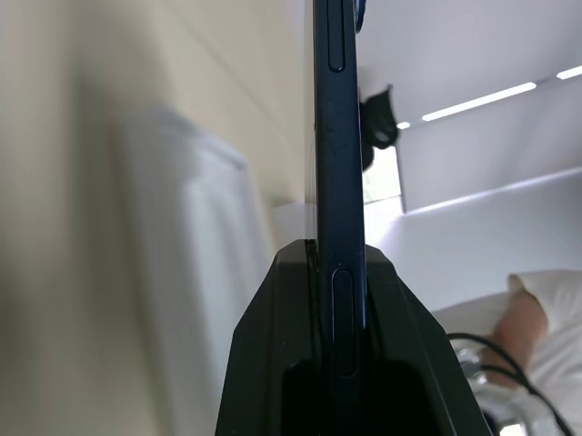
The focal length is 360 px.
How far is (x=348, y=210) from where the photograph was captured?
0.217 ft

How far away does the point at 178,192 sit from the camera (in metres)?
0.199

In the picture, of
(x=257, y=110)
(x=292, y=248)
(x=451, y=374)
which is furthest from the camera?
(x=257, y=110)

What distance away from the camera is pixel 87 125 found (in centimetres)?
15.2

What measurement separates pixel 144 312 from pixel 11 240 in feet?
0.195

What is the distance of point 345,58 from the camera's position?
0.243 ft

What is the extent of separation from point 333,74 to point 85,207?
11.4cm

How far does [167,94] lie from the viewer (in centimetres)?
22.1

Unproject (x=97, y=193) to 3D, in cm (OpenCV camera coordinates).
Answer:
(-8.1, -1.0, 14.7)

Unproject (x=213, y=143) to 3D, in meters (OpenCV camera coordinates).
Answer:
(-0.056, -0.053, 0.256)

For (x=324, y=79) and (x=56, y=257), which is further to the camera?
(x=56, y=257)

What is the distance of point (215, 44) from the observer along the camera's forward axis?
1.075ft

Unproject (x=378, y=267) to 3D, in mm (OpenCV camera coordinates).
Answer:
(18, 10, 75)

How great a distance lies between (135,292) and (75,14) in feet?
0.422

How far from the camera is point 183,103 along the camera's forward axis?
0.777 feet

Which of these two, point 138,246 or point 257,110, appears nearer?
point 138,246

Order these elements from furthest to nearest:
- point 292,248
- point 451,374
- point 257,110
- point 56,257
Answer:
point 257,110 → point 56,257 → point 292,248 → point 451,374

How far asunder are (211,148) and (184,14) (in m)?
0.116

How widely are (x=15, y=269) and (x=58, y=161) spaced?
0.149 ft

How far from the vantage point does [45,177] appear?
0.126 metres

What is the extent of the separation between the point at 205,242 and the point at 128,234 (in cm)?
6.0

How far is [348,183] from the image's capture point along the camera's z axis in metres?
0.067
